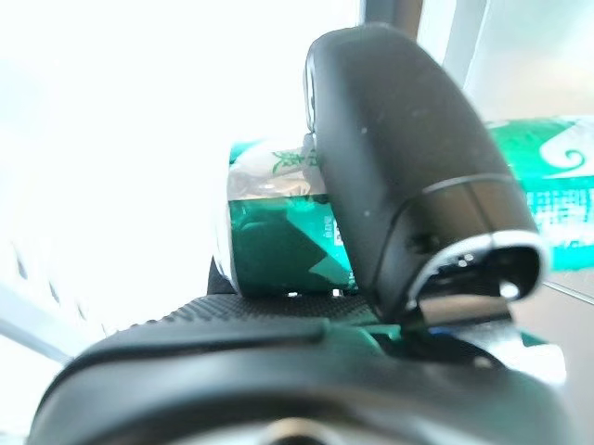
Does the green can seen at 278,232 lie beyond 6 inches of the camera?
no
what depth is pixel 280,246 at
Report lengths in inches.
The camera is 2.9 inches from pixel 280,246.
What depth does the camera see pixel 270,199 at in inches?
Estimated at 2.8 inches.
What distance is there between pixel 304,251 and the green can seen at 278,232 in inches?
Close to 0.3 inches.
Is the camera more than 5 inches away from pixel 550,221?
no
